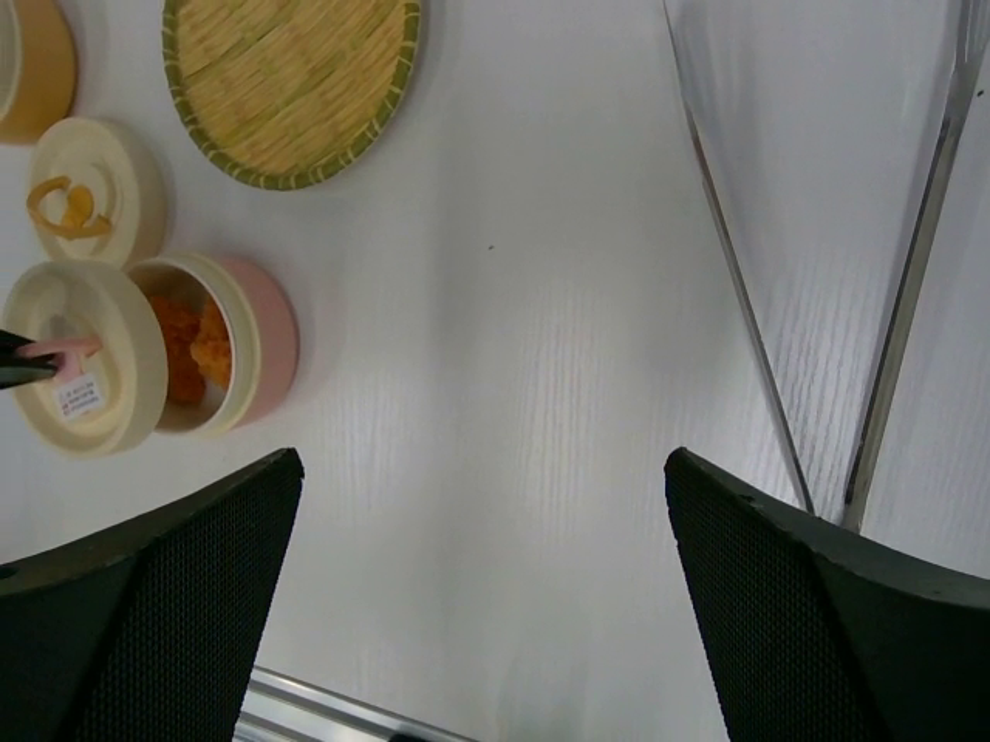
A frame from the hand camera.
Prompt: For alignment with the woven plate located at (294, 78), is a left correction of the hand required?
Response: yes

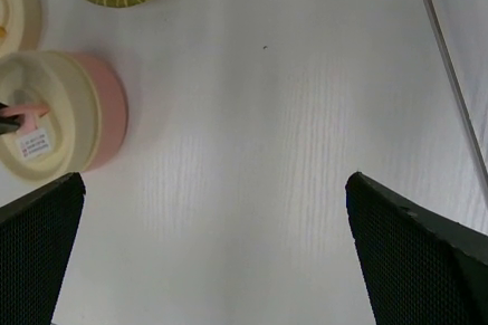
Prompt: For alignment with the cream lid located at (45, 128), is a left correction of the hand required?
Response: yes

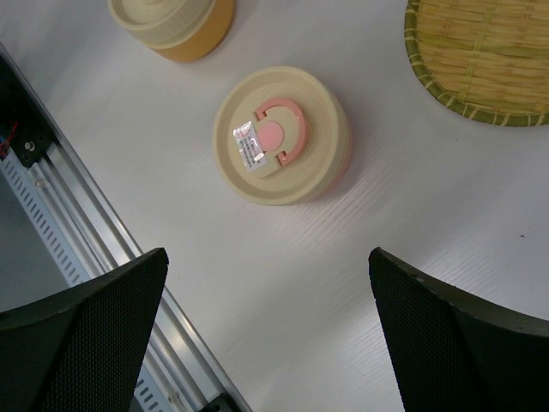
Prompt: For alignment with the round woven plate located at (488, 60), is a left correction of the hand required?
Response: no

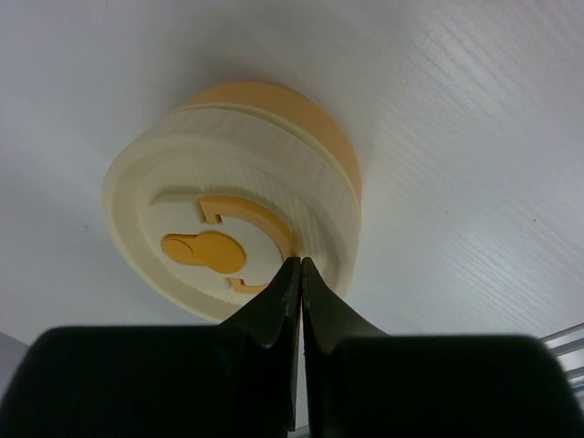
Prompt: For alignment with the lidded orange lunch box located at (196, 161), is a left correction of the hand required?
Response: yes

